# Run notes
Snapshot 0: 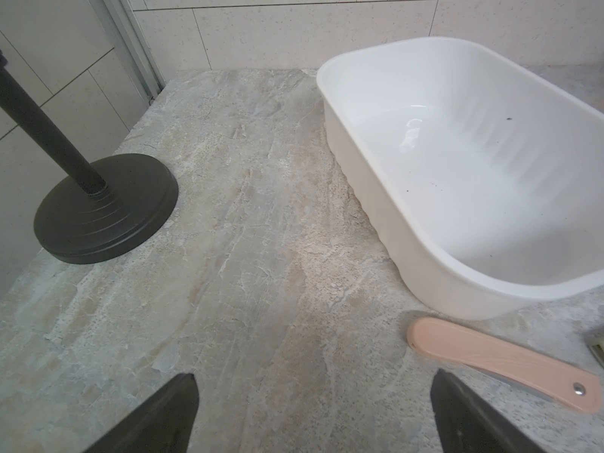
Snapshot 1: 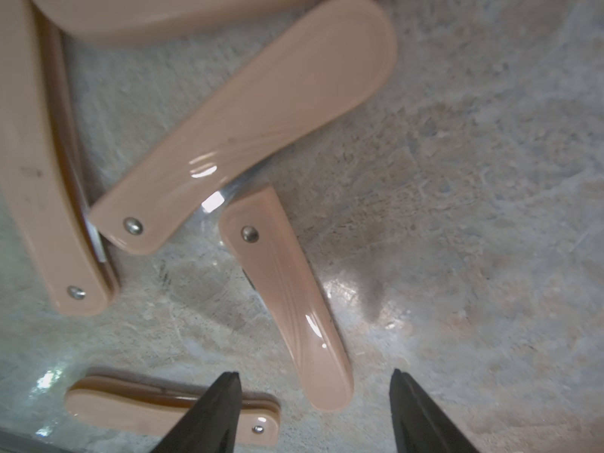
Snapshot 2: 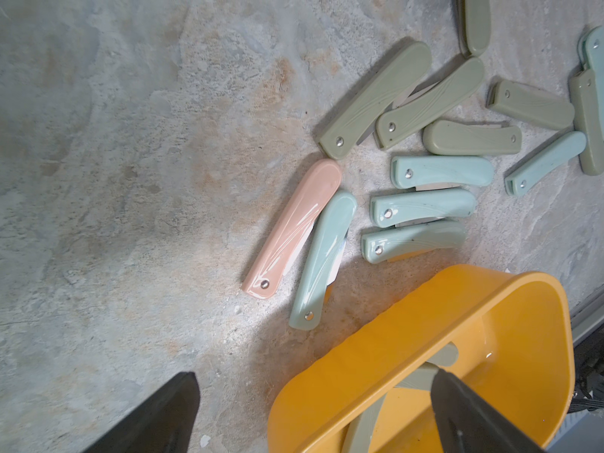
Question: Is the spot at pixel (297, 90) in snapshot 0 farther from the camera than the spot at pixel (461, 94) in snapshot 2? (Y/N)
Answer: Y.

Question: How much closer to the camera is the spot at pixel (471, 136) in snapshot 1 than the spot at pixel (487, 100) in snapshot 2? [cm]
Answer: 12.7 cm.

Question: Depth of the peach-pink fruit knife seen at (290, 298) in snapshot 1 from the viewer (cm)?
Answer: 9.4 cm.

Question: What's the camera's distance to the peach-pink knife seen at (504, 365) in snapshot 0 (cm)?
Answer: 12.9 cm.

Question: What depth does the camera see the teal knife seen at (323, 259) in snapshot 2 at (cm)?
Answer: 17.2 cm.

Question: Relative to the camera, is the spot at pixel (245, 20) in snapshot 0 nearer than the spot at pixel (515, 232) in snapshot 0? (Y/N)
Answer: N.

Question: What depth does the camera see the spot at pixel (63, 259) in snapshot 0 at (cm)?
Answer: 20.7 cm.

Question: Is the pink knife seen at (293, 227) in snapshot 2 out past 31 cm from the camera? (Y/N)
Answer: N.

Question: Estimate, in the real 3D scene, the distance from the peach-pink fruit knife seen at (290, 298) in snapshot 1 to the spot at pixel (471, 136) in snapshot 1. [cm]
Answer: 7.7 cm.

